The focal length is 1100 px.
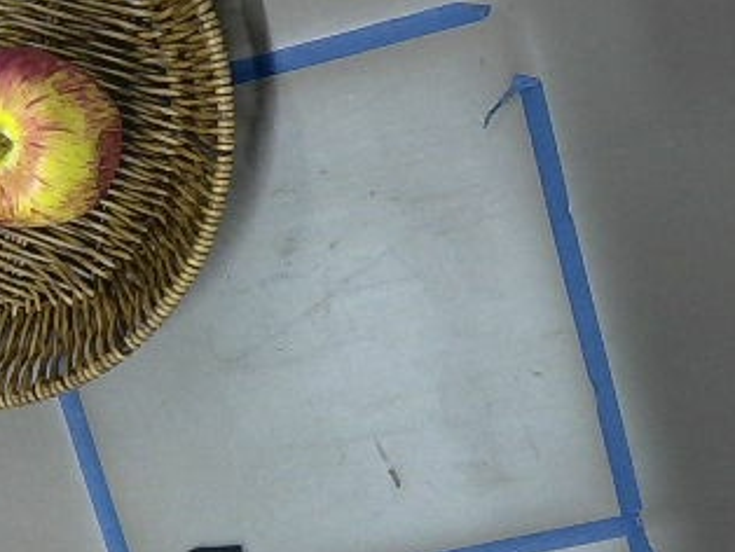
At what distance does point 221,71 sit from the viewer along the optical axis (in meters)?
0.430

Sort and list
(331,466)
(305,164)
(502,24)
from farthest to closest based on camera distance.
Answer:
(331,466)
(305,164)
(502,24)

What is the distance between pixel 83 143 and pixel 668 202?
0.234 metres

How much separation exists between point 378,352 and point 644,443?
0.123 m

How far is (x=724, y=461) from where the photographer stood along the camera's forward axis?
0.468 metres

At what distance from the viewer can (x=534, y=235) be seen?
0.457 m

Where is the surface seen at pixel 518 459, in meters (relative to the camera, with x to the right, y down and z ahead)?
(0.067, 0.081, 0.483)

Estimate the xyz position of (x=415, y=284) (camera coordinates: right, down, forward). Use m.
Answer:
(0.021, 0.003, 0.471)

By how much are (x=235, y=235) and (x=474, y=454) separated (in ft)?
0.467

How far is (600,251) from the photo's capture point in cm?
45.4

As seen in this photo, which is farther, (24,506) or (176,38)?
(24,506)

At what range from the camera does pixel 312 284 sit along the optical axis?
478mm

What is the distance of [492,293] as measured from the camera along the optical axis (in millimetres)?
466

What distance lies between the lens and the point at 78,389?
51.0 cm

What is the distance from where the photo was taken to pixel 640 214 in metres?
0.448

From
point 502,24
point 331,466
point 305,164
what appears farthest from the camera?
point 331,466

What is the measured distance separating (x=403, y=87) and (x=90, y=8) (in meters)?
0.131

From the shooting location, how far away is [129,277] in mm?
475

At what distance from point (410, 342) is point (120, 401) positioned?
134 millimetres

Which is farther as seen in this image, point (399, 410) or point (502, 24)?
point (399, 410)

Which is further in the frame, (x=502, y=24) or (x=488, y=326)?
(x=488, y=326)

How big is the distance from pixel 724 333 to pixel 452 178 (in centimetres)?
13.3

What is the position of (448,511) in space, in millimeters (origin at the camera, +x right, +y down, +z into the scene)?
(37, 105, 494)
